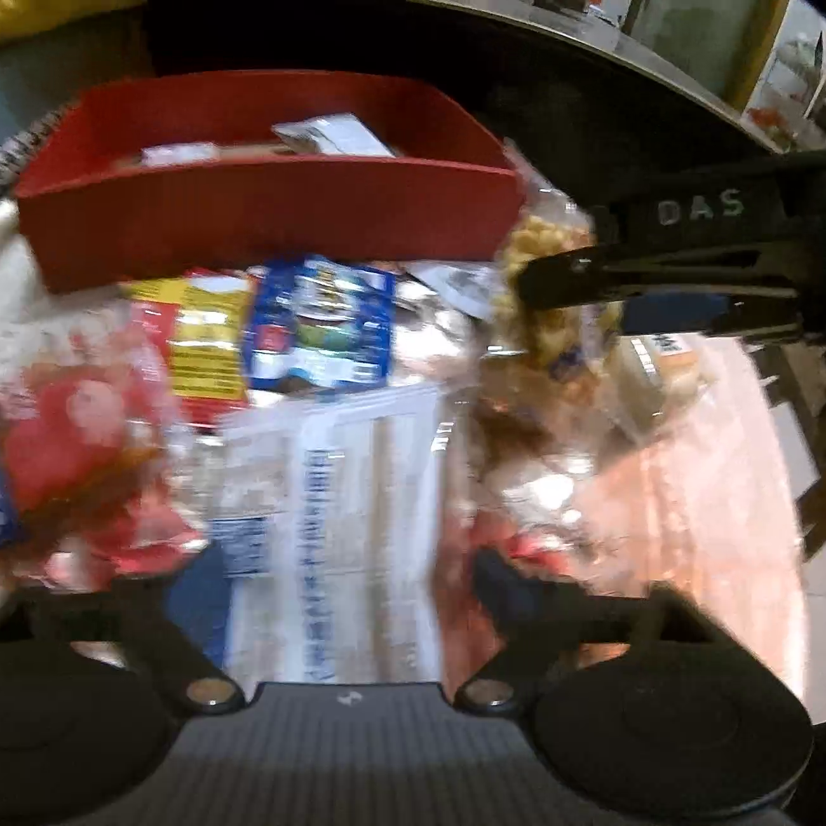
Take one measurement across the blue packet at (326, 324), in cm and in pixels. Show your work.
Real span ≈ 6.6 cm
Edges: (250, 321), (390, 327)
Apparent span = √((390 - 250)² + (327 - 321)²) = 140 px
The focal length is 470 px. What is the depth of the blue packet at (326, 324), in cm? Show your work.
Distance = focal length · real span / apparent span = 470 · 6.6 / 140 = 22.2 cm
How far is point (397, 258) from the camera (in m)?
0.265
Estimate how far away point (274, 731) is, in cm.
5.2
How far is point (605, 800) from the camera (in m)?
0.035
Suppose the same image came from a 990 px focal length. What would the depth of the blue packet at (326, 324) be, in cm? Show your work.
Distance = focal length · real span / apparent span = 990 · 6.6 / 140 = 46.7 cm
